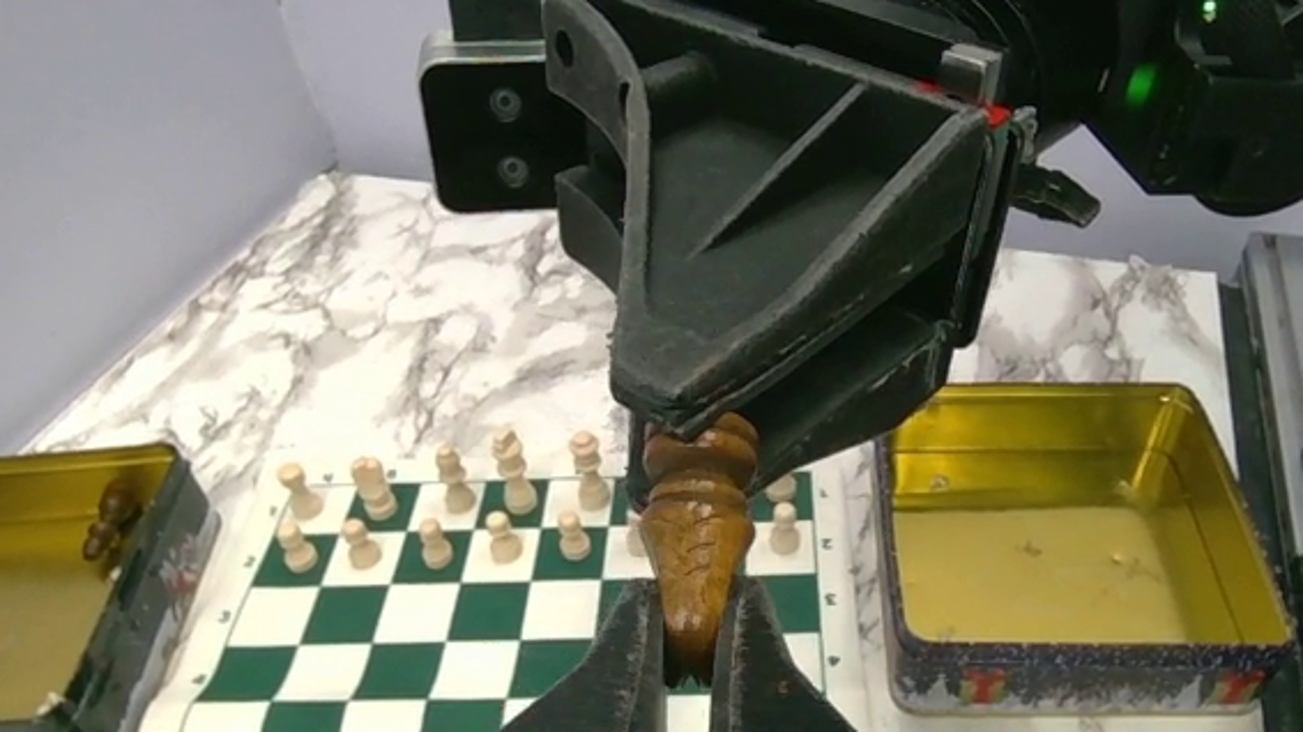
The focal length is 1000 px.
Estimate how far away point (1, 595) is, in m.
0.523
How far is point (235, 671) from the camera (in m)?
0.485
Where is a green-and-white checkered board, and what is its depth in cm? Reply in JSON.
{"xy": [355, 671], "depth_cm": 48.2}
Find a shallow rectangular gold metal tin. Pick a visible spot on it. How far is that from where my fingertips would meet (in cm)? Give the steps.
Where the fingertips would meet: pixel (699, 603), depth ≈ 14.9 cm
Shallow rectangular gold metal tin: pixel (1014, 447), depth ≈ 56.4 cm
Ahead = object depth − fingertip depth = 56.4 − 14.9 = 41.5 cm
Right of the fingertips ≈ 15.7 cm
Down from the fingertips ≈ -3.5 cm
Straight-line distance = √(ahead² + right² + down²) = √(41.5² + 15.7² + (-3.5)²) = 44.5 cm
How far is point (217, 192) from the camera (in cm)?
74.5
